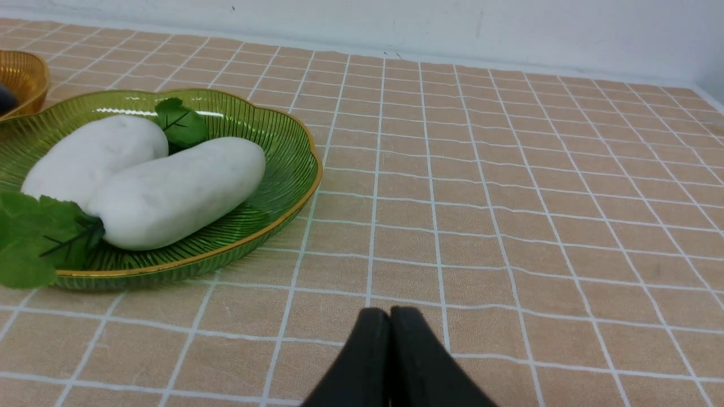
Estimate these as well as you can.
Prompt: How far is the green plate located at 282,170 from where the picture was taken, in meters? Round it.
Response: 0.41m

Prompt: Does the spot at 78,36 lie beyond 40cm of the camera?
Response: yes

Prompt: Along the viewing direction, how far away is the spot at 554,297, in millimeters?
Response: 348mm

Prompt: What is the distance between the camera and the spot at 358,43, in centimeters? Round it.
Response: 75cm

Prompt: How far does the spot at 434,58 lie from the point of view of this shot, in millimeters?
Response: 745mm

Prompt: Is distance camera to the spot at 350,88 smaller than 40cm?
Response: no

